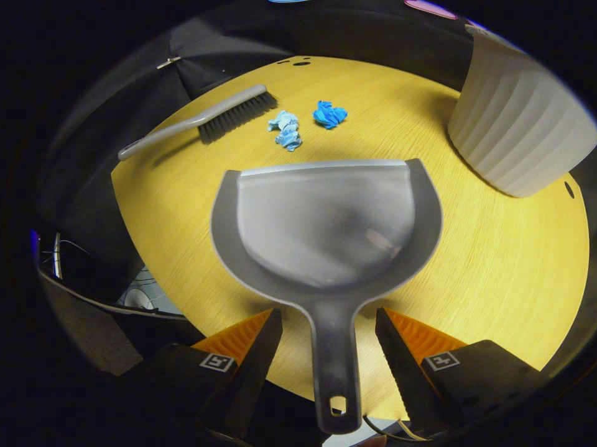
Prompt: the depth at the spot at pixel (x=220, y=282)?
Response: around 7.4 in

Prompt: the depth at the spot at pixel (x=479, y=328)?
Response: around 4.4 in

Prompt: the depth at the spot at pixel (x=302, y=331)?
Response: around 6.0 in

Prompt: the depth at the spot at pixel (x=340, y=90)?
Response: around 11.4 in

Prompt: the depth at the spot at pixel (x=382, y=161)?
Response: around 7.2 in

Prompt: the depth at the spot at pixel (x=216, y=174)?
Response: around 9.8 in

